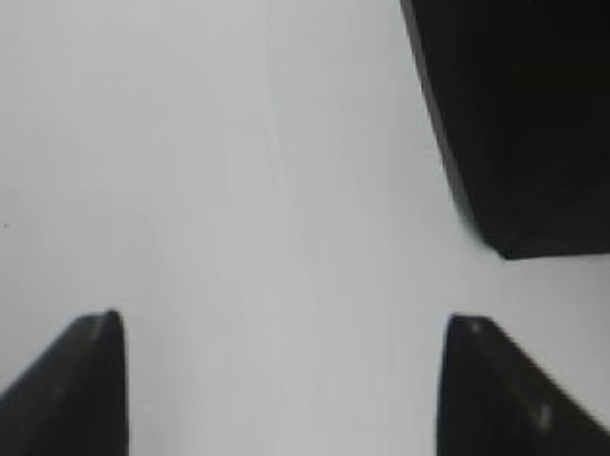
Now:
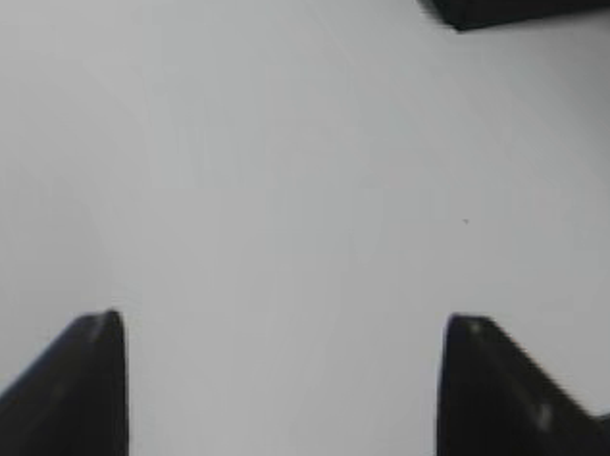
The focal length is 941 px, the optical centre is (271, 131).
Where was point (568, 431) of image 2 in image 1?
on the gripper
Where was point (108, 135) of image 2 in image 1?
out of view
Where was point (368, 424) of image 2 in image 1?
out of view
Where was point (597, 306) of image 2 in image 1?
out of view
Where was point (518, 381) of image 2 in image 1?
on the gripper
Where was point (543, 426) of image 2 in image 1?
on the gripper
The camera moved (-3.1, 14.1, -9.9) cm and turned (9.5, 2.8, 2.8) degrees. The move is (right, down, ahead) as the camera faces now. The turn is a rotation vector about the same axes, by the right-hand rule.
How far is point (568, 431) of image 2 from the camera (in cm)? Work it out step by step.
Match in image 1: it moves with the camera, so can't triangulate
Depth by eye: about 8.9 cm
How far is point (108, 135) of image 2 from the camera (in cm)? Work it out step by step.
Match in image 1: out of view, so can't triangulate
Depth by eye: about 35.3 cm
